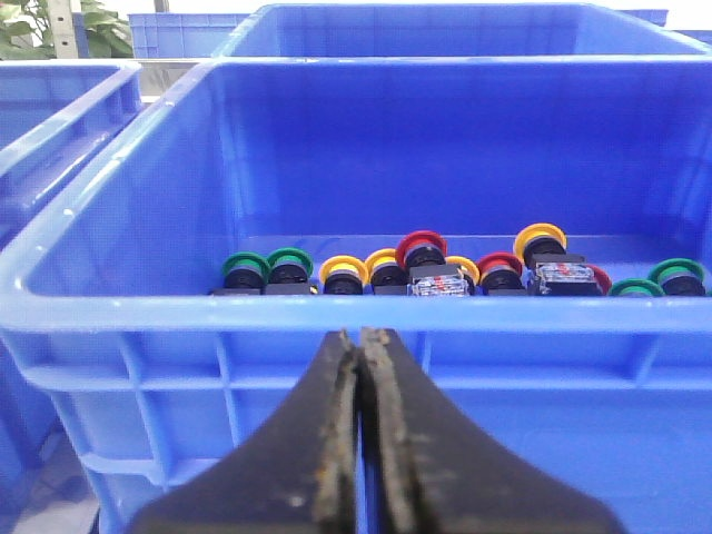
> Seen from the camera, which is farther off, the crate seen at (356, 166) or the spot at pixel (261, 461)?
The crate seen at (356, 166) is further away.
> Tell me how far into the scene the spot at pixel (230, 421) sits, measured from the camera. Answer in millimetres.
190 mm.
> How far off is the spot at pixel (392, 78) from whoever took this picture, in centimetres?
Looks like 42.8 cm.
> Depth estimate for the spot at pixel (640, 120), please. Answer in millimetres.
I'd say 449 mm.
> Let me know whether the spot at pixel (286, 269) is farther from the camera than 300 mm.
Yes
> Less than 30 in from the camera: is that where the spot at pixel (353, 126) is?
Yes
